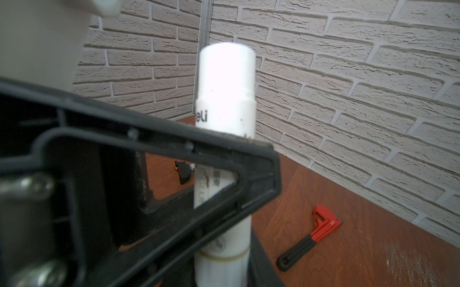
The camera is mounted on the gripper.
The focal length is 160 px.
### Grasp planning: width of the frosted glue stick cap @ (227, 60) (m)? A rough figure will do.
0.02

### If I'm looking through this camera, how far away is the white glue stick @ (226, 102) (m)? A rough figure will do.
0.06

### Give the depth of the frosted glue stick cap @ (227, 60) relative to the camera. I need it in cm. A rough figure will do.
6

